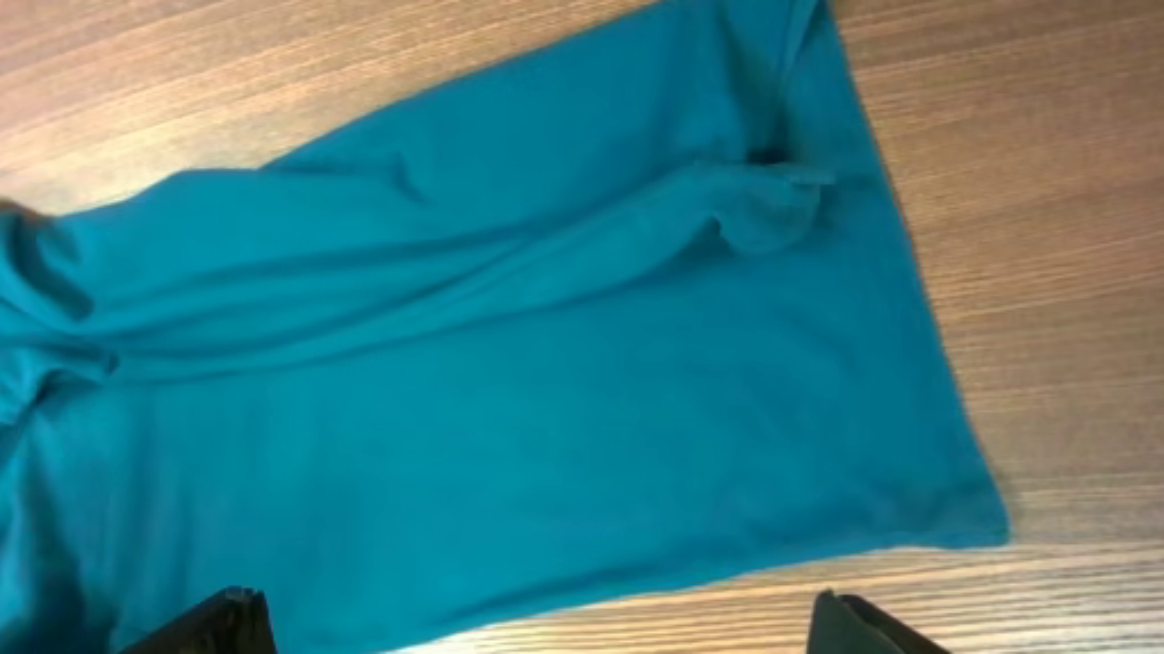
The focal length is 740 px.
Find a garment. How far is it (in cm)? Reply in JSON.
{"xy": [488, 368], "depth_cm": 42.7}
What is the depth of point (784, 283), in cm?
38.9
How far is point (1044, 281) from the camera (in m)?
0.361
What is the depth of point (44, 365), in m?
0.459
